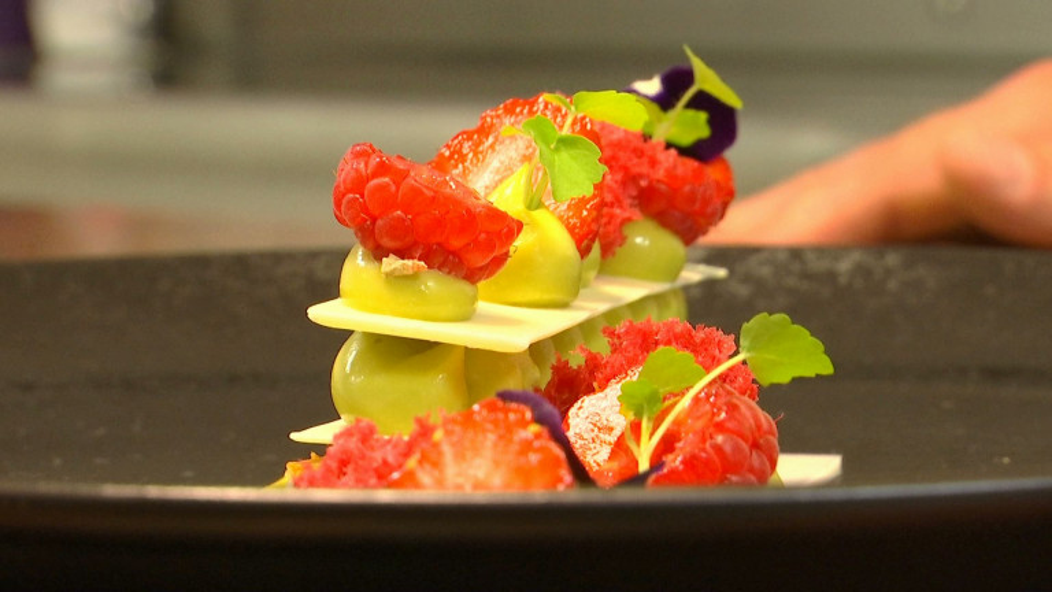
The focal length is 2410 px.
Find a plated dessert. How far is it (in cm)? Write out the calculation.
Position in the image: (547, 304)
Opposite edges: (296, 432), (732, 198)
Apparent size = √((732 - 296)² + (432 - 198)²) = 495 px
True size ≈ 6.3 cm
Depth = focal length · true size / apparent size = 2410 · 6.3 / 495 = 30.7 cm
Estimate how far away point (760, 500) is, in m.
0.223
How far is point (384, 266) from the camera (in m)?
0.300
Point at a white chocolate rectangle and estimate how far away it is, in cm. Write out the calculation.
Position in the image: (508, 317)
Opposite edges: (315, 321), (726, 276)
Apparent size = √((726 - 315)² + (321 - 276)²) = 413 px
True size ≈ 5.3 cm
Depth = focal length · true size / apparent size = 2410 · 5.3 / 413 = 30.9 cm
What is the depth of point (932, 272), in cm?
44.5
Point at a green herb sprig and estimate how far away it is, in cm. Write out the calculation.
Position in the image: (681, 373)
Opposite edges: (623, 411), (810, 335)
Apparent size = √((810 - 623)² + (411 - 335)²) = 202 px
True size ≈ 2.5 cm
Depth = focal length · true size / apparent size = 2410 · 2.5 / 202 = 29.8 cm
